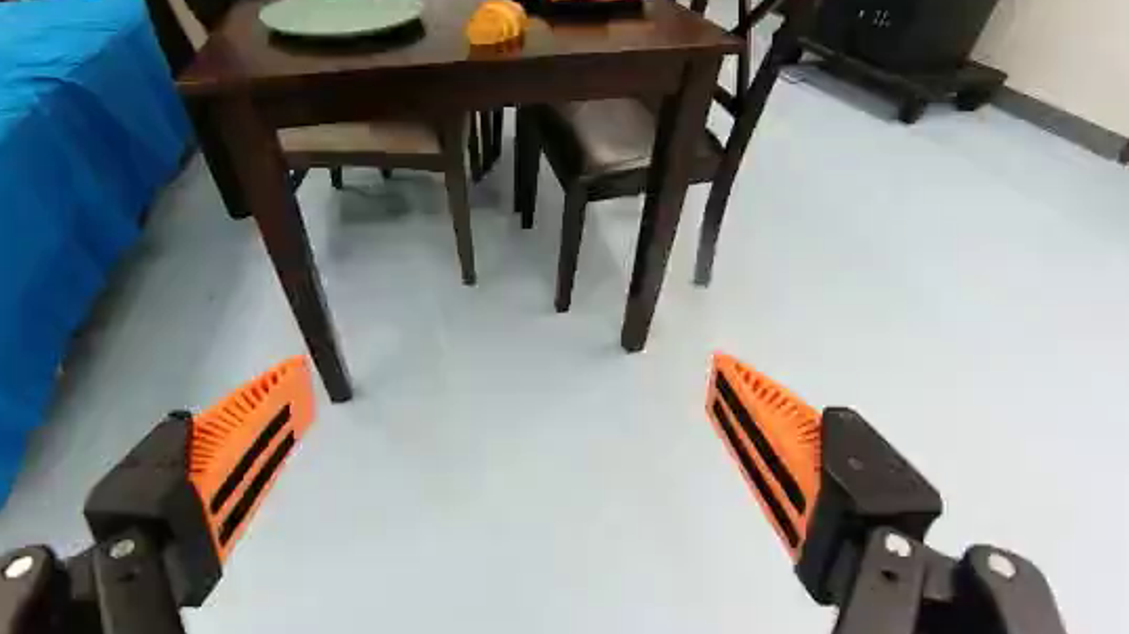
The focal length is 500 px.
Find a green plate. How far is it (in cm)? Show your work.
Location: (334, 11)
Endpoints: (261, 20), (422, 7)
Apparent span = √((422 - 261)² + (20 - 7)²) = 162 px
True span ≈ 24.8 cm
Depth = focal length · true span / apparent span = 500 · 24.8 / 162 = 76.5 cm
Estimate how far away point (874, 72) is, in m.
2.222
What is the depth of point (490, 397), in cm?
108.4
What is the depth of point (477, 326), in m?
1.238
